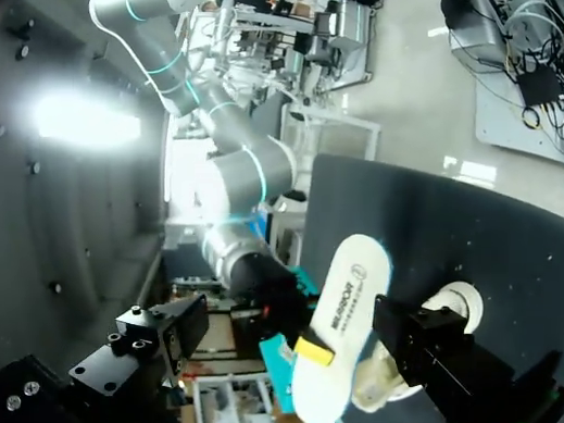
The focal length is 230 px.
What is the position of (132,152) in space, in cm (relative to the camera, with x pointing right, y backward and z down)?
(-326.3, -411.3, -129.8)

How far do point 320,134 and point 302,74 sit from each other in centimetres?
122.5

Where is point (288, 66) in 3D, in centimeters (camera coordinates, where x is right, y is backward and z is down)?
(7.4, -270.0, -198.1)

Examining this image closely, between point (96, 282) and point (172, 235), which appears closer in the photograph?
point (172, 235)

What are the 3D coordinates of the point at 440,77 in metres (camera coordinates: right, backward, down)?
(0.867, -0.884, -0.755)

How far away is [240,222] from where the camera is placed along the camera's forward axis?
0.389 meters

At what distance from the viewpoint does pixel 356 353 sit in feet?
0.545

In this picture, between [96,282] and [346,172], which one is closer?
[346,172]

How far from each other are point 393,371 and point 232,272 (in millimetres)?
311

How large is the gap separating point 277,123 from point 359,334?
1.266m

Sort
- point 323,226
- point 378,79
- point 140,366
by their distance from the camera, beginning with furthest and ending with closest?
point 378,79
point 323,226
point 140,366

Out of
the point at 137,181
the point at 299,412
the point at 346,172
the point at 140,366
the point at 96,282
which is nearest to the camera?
the point at 140,366

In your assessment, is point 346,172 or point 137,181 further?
point 137,181

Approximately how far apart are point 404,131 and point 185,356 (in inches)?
59.41

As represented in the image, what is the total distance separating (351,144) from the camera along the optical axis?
1787 millimetres

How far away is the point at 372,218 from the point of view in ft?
1.464

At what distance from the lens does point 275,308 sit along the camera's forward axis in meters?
0.247

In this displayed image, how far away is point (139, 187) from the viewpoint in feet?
15.554

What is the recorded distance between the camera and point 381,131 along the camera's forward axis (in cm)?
143.6

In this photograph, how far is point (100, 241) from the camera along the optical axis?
3014 mm

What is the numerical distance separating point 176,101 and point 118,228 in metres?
4.479

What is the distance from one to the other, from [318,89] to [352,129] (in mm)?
896

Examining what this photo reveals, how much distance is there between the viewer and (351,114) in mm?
1796
